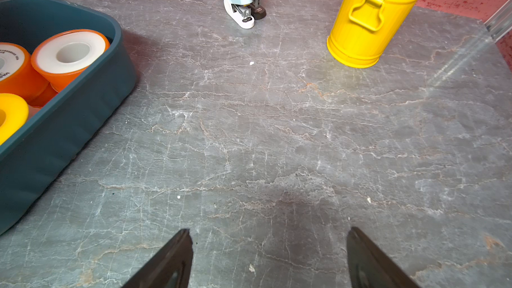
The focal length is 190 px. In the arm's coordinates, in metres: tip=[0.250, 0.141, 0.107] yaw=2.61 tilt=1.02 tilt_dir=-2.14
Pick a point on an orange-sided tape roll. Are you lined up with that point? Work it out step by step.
Orange-sided tape roll: pixel (66, 53)
Going straight down, the gripper lands at: (262, 248)
Error right in the picture ≈ -0.222 m
Error up in the picture ≈ 0.170 m
Picture right, in the arm's axes = (cos(yaw), sin(yaw)) = (cos(2.61), sin(2.61)) = (-0.862, 0.507)
Picture up, in the arm's axes = (-sin(yaw), cos(yaw)) = (-0.507, -0.862)
Move = error right · picture right + error up · picture up = -0.222 · (-0.862, 0.507) + 0.170 · (-0.507, -0.862) = (0.105, -0.259) m
Goal = tip + move = (0.250, 0.141) + (0.105, -0.259) = (0.355, -0.118) m
Length of the move = √(0.105² + (-0.259)²) = 0.279 m
Lined up (within 0.02 m)? 0.279 ≥ 0.02, so no
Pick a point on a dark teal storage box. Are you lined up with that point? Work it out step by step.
Dark teal storage box: pixel (96, 86)
Going straight down, the gripper lands at: (262, 248)
Error right in the picture ≈ -0.172 m
Error up in the picture ≈ 0.129 m
Picture right, in the arm's axes = (cos(yaw), sin(yaw)) = (cos(2.61), sin(2.61)) = (-0.862, 0.507)
Picture up, in the arm's axes = (-sin(yaw), cos(yaw)) = (-0.507, -0.862)
Move = error right · picture right + error up · picture up = -0.172 · (-0.862, 0.507) + 0.129 · (-0.507, -0.862) = (0.083, -0.198) m
Goal = tip + move = (0.250, 0.141) + (0.083, -0.198) = (0.333, -0.057) m
Length of the move = √(0.083² + (-0.198)²) = 0.215 m
Lined up (within 0.02 m)? 0.215 ≥ 0.02, so no
